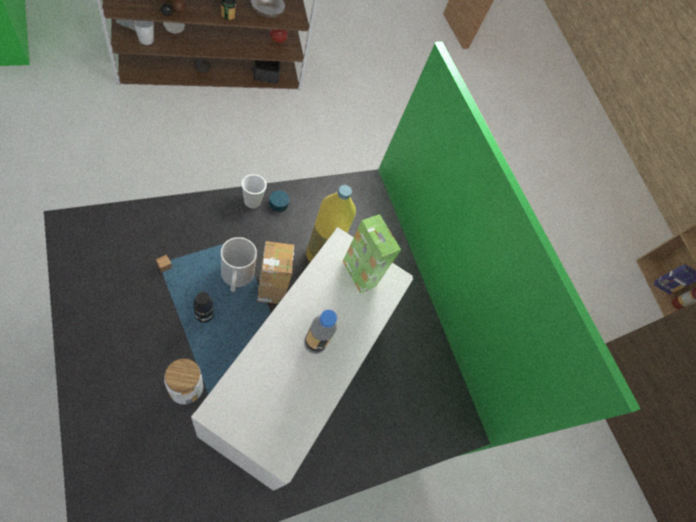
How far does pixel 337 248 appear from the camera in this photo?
109.8 cm

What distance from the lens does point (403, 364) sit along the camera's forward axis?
4.193ft

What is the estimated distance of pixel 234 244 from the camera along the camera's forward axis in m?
1.24

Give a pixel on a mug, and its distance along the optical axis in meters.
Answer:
(237, 257), 1.306 meters

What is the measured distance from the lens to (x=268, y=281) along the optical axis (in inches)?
45.57

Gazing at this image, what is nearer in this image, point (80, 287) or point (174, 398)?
point (174, 398)

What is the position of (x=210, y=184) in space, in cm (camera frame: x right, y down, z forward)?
(-60.1, -33.6, 210.6)

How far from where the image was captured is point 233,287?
3.911 ft

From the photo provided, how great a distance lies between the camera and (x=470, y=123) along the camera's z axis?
109.3cm

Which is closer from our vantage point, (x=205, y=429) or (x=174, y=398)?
(x=205, y=429)

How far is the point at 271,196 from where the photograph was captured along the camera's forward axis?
139.4 centimetres

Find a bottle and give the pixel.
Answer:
(204,307)

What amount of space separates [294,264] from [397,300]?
15.04 inches

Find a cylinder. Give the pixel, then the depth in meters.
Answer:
[278, 201], 1.391 meters

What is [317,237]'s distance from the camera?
1.24 m

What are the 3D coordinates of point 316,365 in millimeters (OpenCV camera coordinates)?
(-63, 209, 963)

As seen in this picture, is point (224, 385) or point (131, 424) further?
point (131, 424)

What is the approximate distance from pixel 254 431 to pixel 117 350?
0.46 meters

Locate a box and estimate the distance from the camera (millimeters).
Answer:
[275,271], 1111 millimeters

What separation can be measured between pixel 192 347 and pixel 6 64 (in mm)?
1839

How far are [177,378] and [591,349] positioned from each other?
82.0 centimetres
